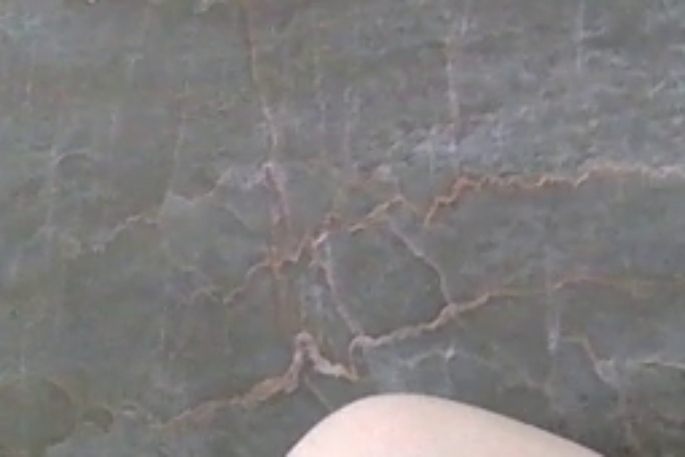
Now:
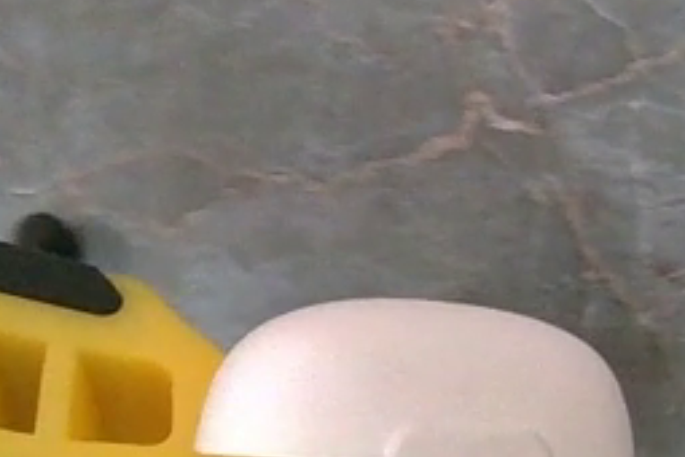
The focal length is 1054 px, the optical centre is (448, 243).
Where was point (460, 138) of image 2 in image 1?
[288, 380]
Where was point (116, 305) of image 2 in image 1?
moved
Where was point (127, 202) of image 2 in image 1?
[0, 430]
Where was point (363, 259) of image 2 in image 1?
out of view
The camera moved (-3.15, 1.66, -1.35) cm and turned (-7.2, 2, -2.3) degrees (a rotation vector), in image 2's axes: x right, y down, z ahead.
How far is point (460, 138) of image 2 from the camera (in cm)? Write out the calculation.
Same point in image 1: (288, 380)
Lens distortion: small
Corrected for the turn = (288, 380) rotated by (7.2, -2, 2.3) degrees = (249, 240)
Parallax in x = 249 - 460 = -211 px
Pixels from centre = 249 - 448 = -199 px
Depth = (focal length * move right - pixels from centre * move ahead) / parallax = (1054 * (-3.15) - (-199) * (-1.35)) / (-211) = (-3320.1 - 268.65) / (-211) = -3588.75 / (-211) = 17.0 cm
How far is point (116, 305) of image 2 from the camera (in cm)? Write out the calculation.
Same point in image 1: it moved, so can't triangulate
Estimated depth: about 11.5 cm
